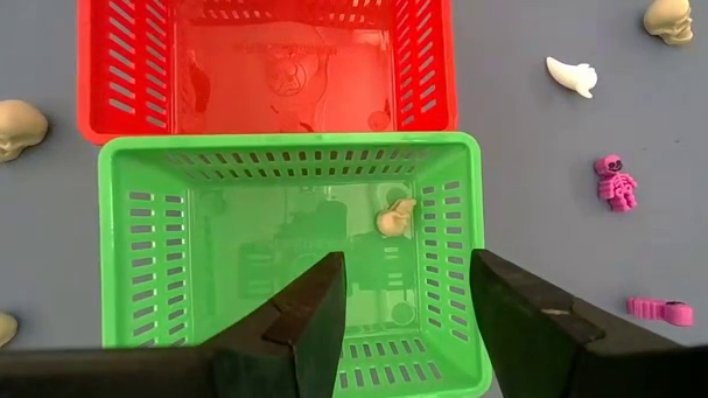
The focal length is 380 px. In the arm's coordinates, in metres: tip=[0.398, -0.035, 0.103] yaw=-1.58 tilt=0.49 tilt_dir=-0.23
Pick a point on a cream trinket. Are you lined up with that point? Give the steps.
Cream trinket: pixel (395, 218)
Going straight down, the gripper lands at: (367, 266)
Error right in the image: about 0.014 m
Error up in the image: about 0.025 m
Image right, in the arm's axes = (cos(yaw), sin(yaw)) = (cos(-1.58), sin(-1.58)) = (-0.009, -1.000)
Image up, in the arm's axes = (-sin(yaw), cos(yaw)) = (1.000, -0.009)
Move = error right * image right + error up * image up = 0.014 * (-0.009, -1.000) + 0.025 * (1.000, -0.009) = (0.025, -0.014) m
New position = tip + move = (0.398, -0.035) + (0.025, -0.014) = (0.423, -0.049) m
Distance to move = sqrt(0.025^2 + (-0.014)^2) = 0.029 m
Lined up (within 0.02 m)? 0.029 >= 0.02, so no
